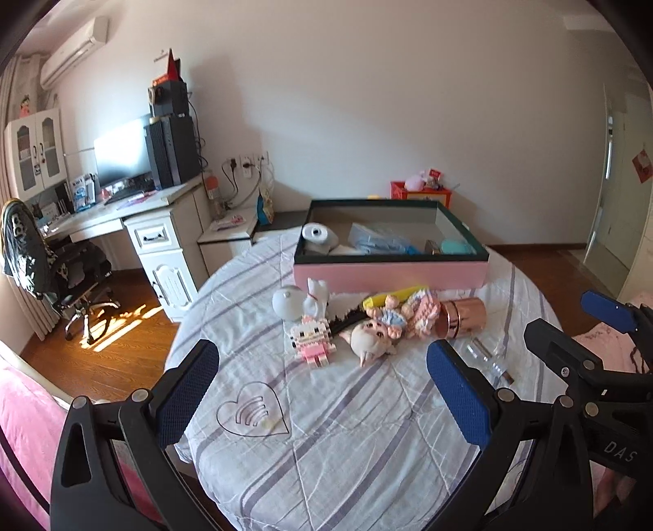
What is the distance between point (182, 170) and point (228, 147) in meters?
0.35

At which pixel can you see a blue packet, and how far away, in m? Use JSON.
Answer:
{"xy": [380, 239], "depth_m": 0.380}

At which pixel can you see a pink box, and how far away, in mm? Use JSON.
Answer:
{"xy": [388, 274], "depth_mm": 330}

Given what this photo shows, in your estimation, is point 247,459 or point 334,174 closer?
point 247,459

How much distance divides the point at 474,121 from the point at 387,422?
5.953ft

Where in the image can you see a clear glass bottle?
[490,362]

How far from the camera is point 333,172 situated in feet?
4.69

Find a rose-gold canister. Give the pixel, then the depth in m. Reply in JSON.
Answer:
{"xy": [463, 317], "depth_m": 0.238}

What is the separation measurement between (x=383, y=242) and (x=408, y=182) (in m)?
1.14

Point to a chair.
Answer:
[53, 270]

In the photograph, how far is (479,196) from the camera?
4.975ft

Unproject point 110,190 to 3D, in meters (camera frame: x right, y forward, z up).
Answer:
(-1.557, 1.307, 0.576)

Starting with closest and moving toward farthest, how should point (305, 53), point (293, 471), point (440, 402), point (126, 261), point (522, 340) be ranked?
point (293, 471) → point (440, 402) → point (522, 340) → point (305, 53) → point (126, 261)

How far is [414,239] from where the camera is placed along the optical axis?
0.47m

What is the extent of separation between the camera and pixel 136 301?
1.47 m

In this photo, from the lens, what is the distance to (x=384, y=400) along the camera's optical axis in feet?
0.68

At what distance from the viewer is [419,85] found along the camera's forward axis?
3.732 ft

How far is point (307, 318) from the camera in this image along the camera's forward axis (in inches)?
11.00

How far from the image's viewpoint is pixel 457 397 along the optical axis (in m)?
0.07

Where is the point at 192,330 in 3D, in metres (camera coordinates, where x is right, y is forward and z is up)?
(-0.168, 0.291, -0.081)

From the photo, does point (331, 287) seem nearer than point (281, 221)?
Yes

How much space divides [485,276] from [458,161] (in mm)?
1457
